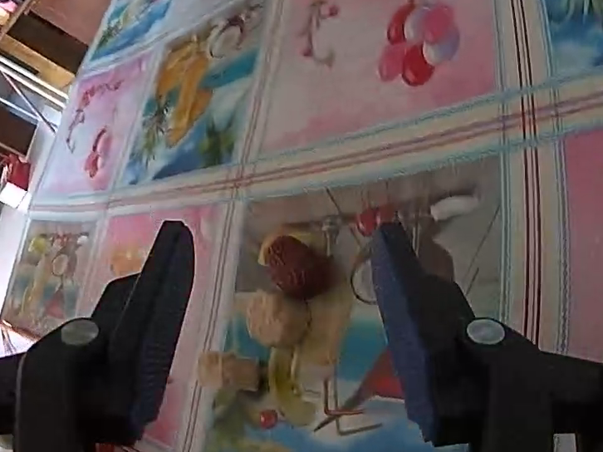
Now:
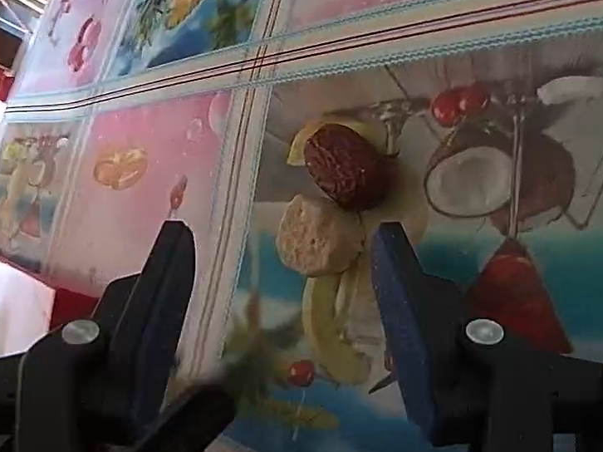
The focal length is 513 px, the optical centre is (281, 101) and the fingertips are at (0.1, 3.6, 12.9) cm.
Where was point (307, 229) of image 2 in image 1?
[266, 313]
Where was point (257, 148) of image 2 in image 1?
[236, 251]
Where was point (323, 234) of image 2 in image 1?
[278, 317]
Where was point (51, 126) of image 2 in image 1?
[72, 225]
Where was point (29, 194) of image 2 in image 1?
[53, 282]
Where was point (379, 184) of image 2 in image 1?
[319, 278]
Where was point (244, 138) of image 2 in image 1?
[227, 242]
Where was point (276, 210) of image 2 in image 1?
[247, 298]
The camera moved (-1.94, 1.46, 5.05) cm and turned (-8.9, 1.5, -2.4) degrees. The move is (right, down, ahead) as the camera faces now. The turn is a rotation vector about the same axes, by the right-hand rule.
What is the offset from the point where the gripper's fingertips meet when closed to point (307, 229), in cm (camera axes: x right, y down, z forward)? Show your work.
Same point in image 1: (266, 313)
Lens distortion: large, but it mostly cancels out here
Without the rotation = (266, 313) rotated by (8.9, -1.5, 2.4) degrees = (247, 224)
Parallax in x = 247 − 307 = -60 px
Pixels from centre = 247 − 281 = -34 px
Depth = (focal length × move right − pixels from centre × move ahead) ÷ parallax = (513 × (-1.94) − (-34) × 5.05) ÷ (-60) = (-995.22 − (-171.7)) ÷ (-60) = -823.52 ÷ (-60) = 13.7 cm
Right of the camera = (x − centre x) × depth ÷ focal length = (307 − 281) × 13.7 ÷ 513 = 0.7 cm
Down from the camera = (y − centre y) × depth ÷ focal length = (229 − 101) × 13.7 ÷ 513 = 3.4 cm
Offset = (right, down, depth) − fingertips = (0.7, 3.4, 13.7) − (0.1, 3.6, 12.9) = (0.6, -0.2, 0.8) cm
Would closing now pinch that exact spot? maybe
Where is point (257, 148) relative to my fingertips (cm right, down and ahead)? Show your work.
Same point in image 1: (236, 251)
Lens distortion: small
Without the rotation = (236, 251) rotated by (8.9, -1.5, 2.4) degrees = (220, 166)
Parallax in x = 220 − 257 = -37 px
Pixels from centre = 220 − 281 = -61 px
Depth = (focal length × move right − pixels from centre × move ahead) ÷ parallax = (513 × (-1.94) − (-61) × 5.05) ÷ (-37) = (-995.22 − (-308.05)) ÷ (-37) = -687.17 ÷ (-37) = 18.6 cm
Right of the camera = (x − centre x) × depth ÷ focal length = (257 − 281) × 18.6 ÷ 513 = -0.9 cm
Down from the camera = (y − centre y) × depth ÷ focal length = (148 − 101) × 18.6 ÷ 513 = 1.7 cm
Offset = (right, down, depth) − fingertips = (-0.9, 1.7, 18.6) − (0.1, 3.6, 12.9) = (-1.0, -1.9, 5.7) cm
Would closing now pinch that exact spot? no
